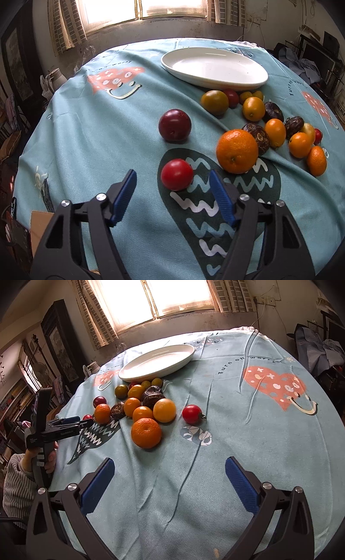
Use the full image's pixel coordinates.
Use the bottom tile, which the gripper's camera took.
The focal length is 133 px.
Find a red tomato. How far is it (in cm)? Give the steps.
Pixel: (192, 414)
Edges: (187, 405), (197, 423)
Size in pixels = √((197 − 187)² + (423 − 405)²) = 21 px
True size ≈ 3.1 cm
Depth = focal length × true size / size in pixels = 133 × 3.1 / 21 = 19.6 cm
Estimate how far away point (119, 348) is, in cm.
117.4
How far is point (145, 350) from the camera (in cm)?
63.4
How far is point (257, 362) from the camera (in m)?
0.25
